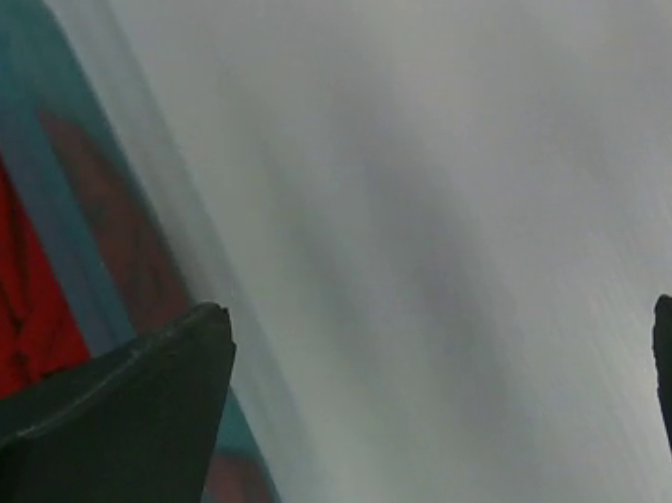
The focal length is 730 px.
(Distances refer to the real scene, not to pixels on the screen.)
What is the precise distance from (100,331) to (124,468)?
4.86 inches

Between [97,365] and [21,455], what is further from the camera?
[97,365]

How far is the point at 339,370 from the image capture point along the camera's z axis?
28.7 centimetres

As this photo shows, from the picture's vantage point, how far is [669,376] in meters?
0.13

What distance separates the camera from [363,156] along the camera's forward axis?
10.77 inches

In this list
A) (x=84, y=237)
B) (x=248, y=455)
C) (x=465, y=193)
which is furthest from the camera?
(x=248, y=455)

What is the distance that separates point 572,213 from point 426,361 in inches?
3.07

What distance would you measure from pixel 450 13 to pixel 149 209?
0.479 feet

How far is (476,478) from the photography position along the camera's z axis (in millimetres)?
270

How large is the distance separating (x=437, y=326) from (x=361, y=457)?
6.2 centimetres

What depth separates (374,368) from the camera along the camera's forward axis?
0.28m

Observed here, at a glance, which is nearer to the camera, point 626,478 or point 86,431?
point 86,431

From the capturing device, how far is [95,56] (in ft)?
1.03

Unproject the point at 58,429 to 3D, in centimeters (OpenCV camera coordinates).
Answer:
(-3.2, 2.1, 8.9)

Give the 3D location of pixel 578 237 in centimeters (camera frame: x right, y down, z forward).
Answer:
(8.5, -0.5, 24.6)

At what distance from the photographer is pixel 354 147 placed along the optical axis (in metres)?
0.28

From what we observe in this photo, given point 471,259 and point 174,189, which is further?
point 174,189

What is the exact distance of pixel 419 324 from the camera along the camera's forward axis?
272mm

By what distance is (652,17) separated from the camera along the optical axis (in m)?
0.23

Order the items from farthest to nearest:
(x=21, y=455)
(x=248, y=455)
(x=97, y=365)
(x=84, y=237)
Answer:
(x=248, y=455), (x=84, y=237), (x=97, y=365), (x=21, y=455)

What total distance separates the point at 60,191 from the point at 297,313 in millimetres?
102

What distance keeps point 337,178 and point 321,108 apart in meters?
0.03

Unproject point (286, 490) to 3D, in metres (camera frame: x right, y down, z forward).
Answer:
(-0.019, 0.097, 0.302)
